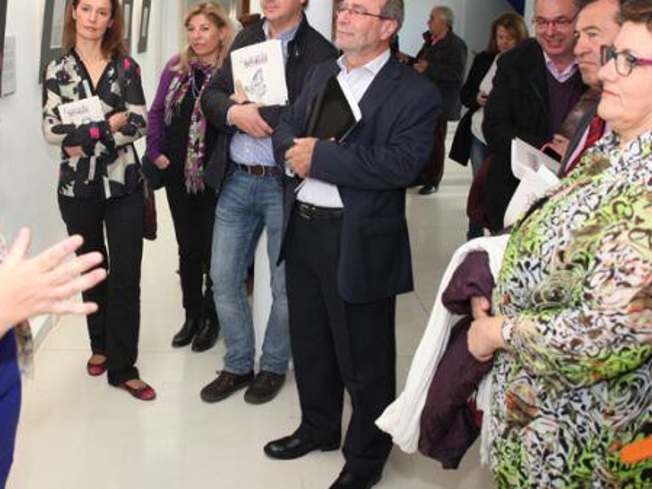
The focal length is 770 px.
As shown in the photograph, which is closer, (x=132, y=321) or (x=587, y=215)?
(x=587, y=215)

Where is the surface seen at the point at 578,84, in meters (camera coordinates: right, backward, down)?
(1.11, -3.57, -0.71)

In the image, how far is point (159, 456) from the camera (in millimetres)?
3465

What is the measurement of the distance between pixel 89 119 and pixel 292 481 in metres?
1.92

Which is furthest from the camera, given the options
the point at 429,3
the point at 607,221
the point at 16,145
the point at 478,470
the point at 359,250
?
the point at 429,3

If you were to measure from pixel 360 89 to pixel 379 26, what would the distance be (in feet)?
0.81

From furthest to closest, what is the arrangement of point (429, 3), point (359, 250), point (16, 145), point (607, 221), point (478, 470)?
1. point (429, 3)
2. point (16, 145)
3. point (478, 470)
4. point (359, 250)
5. point (607, 221)

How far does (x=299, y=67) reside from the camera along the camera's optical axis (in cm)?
352

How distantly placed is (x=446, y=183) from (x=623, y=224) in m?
8.50

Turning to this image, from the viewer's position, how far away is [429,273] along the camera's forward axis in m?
6.38

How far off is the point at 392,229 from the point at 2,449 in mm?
1795

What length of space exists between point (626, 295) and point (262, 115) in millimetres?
2070

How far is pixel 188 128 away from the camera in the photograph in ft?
14.2

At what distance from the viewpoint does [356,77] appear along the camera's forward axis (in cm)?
305

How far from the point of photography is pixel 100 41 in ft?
12.3

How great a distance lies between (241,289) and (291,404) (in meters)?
0.64

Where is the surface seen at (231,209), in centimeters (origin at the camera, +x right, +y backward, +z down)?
(-46, -377, -17)

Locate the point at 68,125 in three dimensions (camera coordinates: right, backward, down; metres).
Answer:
(-1.25, -3.64, -0.58)

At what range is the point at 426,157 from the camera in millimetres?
2908

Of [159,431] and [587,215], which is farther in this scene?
[159,431]

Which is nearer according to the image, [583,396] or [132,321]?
[583,396]

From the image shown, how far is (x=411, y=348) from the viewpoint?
4.83 m

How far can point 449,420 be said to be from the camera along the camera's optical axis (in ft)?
7.71
